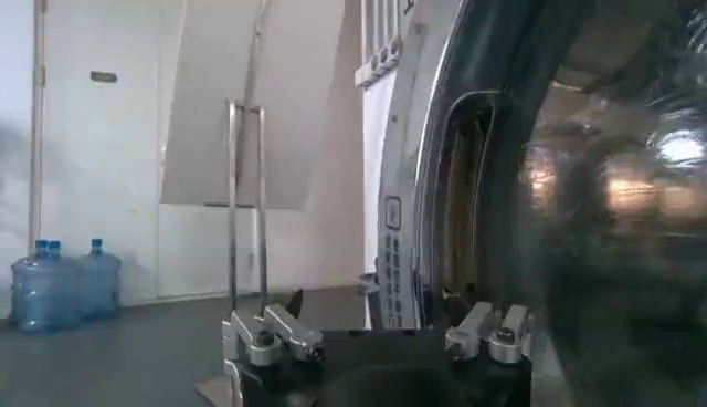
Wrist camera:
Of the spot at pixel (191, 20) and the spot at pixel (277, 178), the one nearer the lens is the spot at pixel (191, 20).
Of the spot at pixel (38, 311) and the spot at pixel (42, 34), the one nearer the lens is the spot at pixel (38, 311).
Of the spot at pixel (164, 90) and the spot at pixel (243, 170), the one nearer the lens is the spot at pixel (243, 170).
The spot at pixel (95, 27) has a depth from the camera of 9.9 ft.
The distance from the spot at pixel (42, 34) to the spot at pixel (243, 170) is 8.7 ft.
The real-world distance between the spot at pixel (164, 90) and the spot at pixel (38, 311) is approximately 6.6 ft.
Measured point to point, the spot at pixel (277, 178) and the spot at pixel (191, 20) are 2.2 ft apart.
